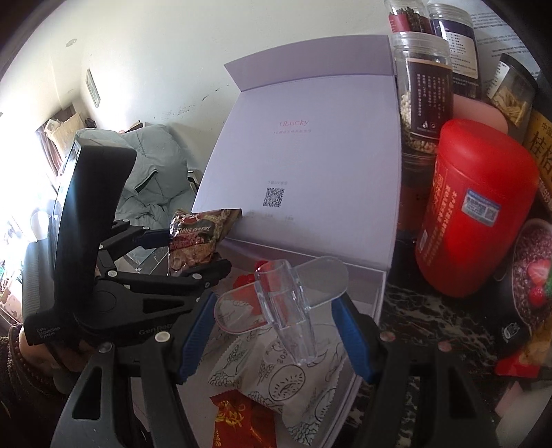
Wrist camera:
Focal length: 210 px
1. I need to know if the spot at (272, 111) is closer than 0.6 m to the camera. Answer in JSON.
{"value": true}
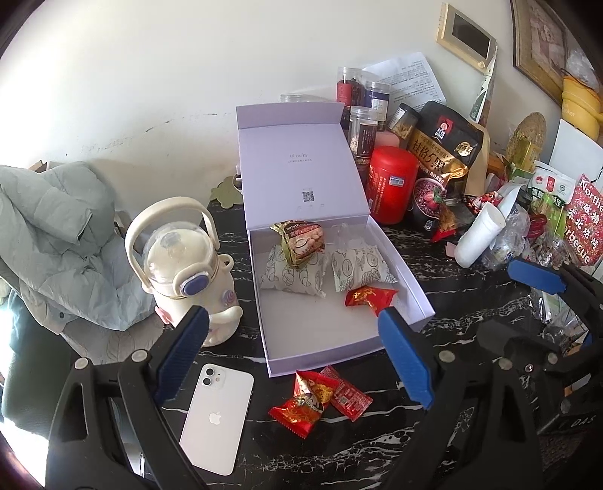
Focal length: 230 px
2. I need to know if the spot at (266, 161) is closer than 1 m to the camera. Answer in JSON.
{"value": true}
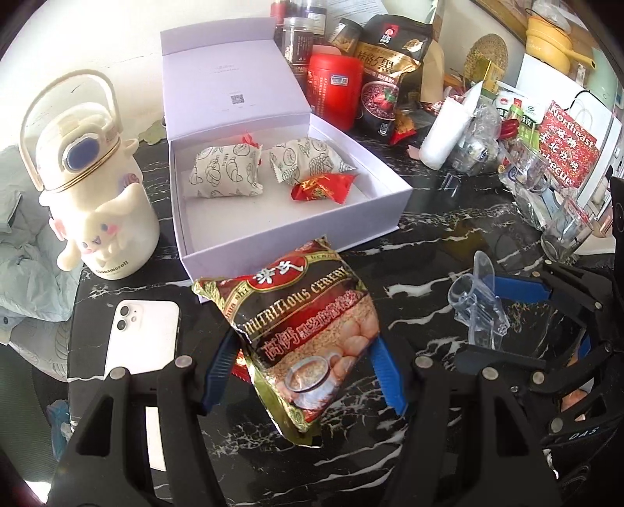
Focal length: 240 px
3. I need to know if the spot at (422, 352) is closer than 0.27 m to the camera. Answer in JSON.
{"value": true}
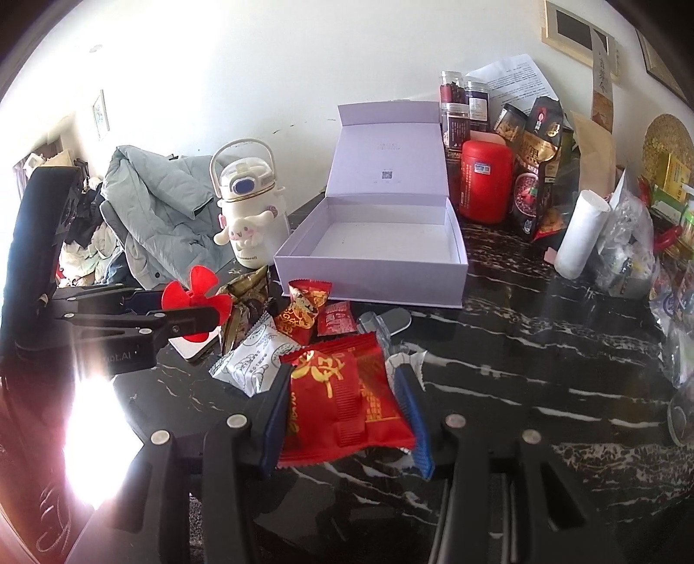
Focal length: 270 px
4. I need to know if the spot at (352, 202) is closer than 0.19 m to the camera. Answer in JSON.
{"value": false}
